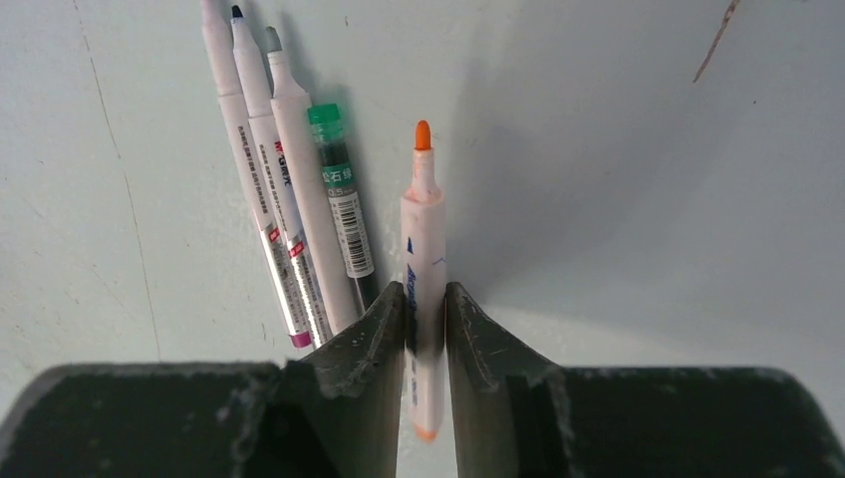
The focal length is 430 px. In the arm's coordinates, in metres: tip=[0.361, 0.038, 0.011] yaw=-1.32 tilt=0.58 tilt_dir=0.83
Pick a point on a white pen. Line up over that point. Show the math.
White pen: pixel (423, 203)
Where the gripper would land: (428, 284)
Error right in the image: about 0.008 m
Error up in the image: about 0.038 m
Image right, in the arm's axes = (cos(yaw), sin(yaw)) = (cos(-1.32), sin(-1.32)) = (0.248, -0.969)
Image up, in the arm's axes = (-sin(yaw), cos(yaw)) = (0.969, 0.248)
Move = error right * image right + error up * image up = 0.008 * (0.248, -0.969) + 0.038 * (0.969, 0.248) = (0.039, 0.002) m
Target = tip + move = (0.361, 0.038) + (0.039, 0.002) = (0.400, 0.040) m
Length of the move = sqrt(0.039^2 + 0.002^2) = 0.039 m
Lined up before moving (within 0.02 m)? 0.039 >= 0.02, so no
